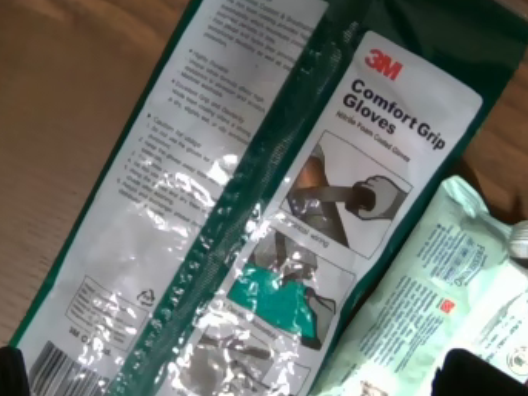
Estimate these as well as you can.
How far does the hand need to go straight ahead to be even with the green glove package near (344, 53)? 15 centimetres in the pointing direction.
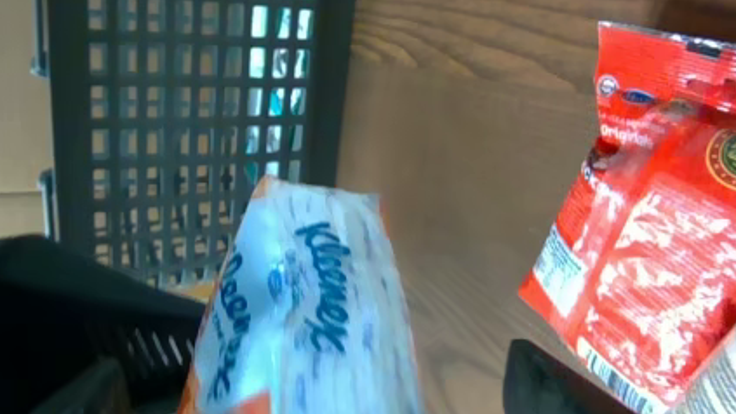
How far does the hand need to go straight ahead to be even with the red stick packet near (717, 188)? 11 centimetres in the pointing direction.
